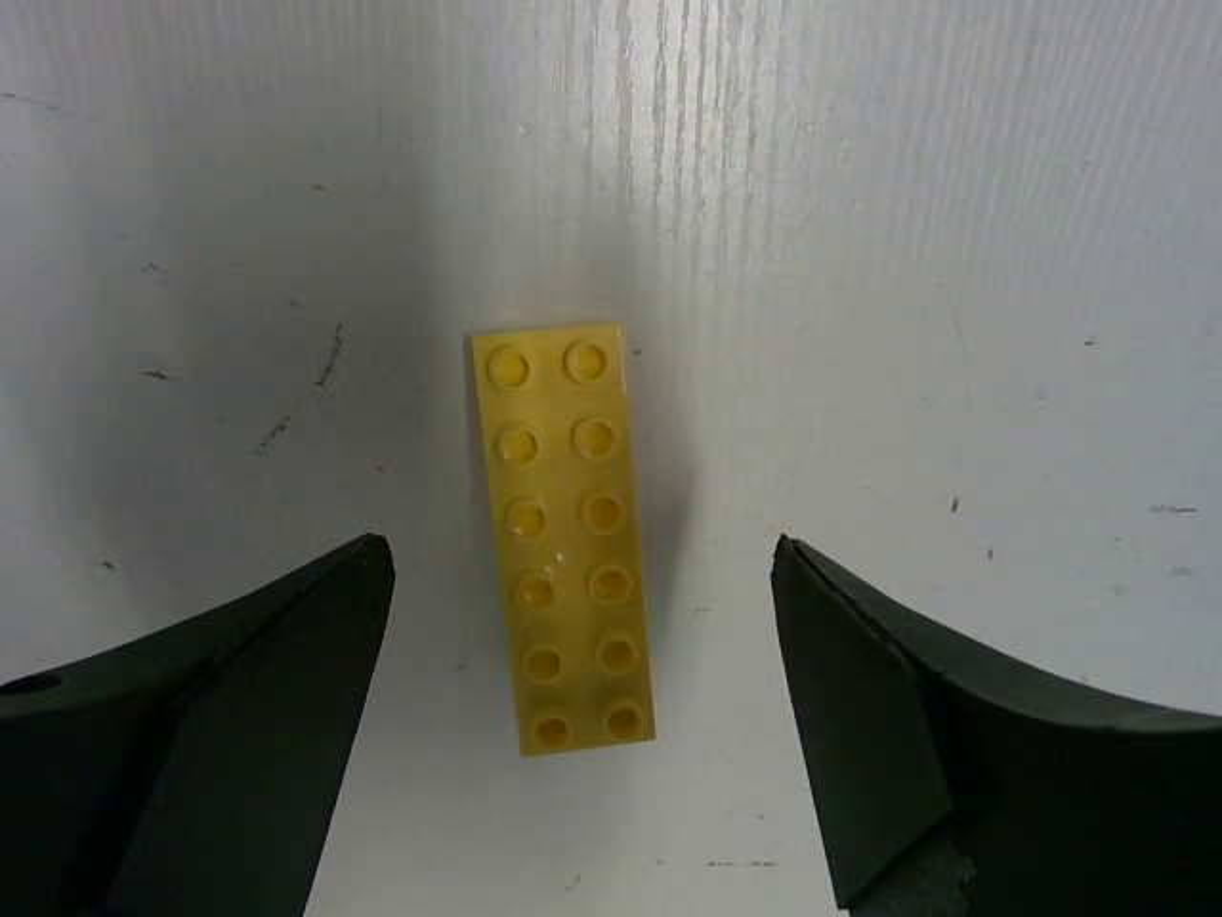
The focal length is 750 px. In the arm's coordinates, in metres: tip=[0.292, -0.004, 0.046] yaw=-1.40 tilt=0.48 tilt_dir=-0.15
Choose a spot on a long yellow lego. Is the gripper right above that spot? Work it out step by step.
Long yellow lego: pixel (554, 392)
Where the gripper would land: (572, 519)
Gap right in the picture ~ -0.002 m
Gap up in the picture ~ 0.026 m
Picture right, in the arm's axes = (cos(yaw), sin(yaw)) = (cos(-1.40), sin(-1.40)) = (0.170, -0.985)
Picture up, in the arm's axes = (-sin(yaw), cos(yaw)) = (0.985, 0.170)
Move = gap right * picture right + gap up * picture up = -0.002 * (0.170, -0.985) + 0.026 * (0.985, 0.170) = (0.025, 0.006) m
Goal = tip + move = (0.292, -0.004) + (0.025, 0.006) = (0.317, 0.002) m
Distance to move = sqrt(0.025**2 + 0.006**2) = 0.026 m
Lined up (within 0.02 m)? 0.026 >= 0.02, so no
